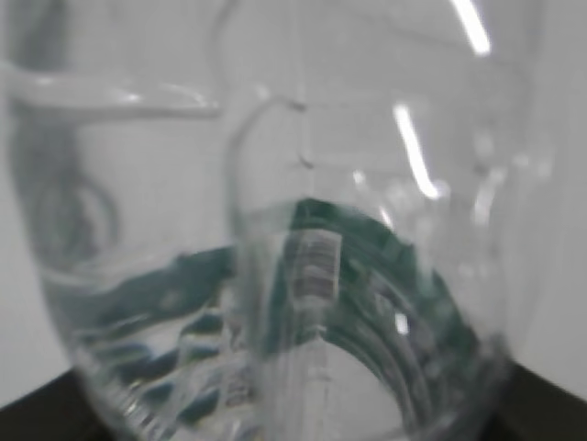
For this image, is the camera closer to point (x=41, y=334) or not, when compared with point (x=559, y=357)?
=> No
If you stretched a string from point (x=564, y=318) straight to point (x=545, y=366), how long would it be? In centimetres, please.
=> 2.8 cm
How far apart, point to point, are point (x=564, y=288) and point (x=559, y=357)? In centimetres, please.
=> 3.6 cm
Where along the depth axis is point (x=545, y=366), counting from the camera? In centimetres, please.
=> 23.4 cm
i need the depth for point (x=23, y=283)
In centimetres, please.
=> 26.9 cm
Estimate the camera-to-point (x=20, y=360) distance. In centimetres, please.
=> 26.3 cm
